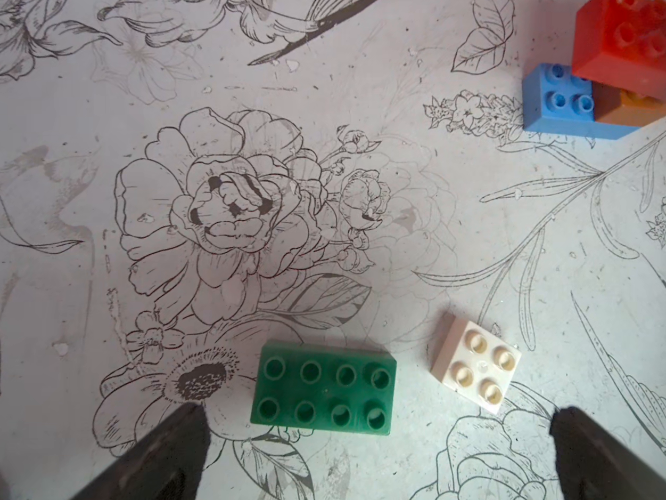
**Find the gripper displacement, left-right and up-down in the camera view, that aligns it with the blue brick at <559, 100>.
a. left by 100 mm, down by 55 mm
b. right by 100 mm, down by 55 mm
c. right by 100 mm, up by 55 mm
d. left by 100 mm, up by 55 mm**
c. right by 100 mm, up by 55 mm

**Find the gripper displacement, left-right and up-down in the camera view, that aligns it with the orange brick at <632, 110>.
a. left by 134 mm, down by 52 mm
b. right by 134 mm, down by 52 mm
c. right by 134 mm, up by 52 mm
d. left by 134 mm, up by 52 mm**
c. right by 134 mm, up by 52 mm

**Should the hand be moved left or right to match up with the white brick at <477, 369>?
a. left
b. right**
b. right

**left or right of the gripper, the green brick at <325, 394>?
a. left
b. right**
a. left

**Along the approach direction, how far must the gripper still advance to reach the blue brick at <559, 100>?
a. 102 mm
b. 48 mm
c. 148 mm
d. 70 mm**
c. 148 mm

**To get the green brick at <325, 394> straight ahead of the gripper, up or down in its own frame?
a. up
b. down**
b. down

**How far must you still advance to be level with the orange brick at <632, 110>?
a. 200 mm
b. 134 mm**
b. 134 mm

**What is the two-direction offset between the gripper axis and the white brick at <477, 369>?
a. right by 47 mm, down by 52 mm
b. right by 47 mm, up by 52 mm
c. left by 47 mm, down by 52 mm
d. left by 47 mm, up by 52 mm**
a. right by 47 mm, down by 52 mm

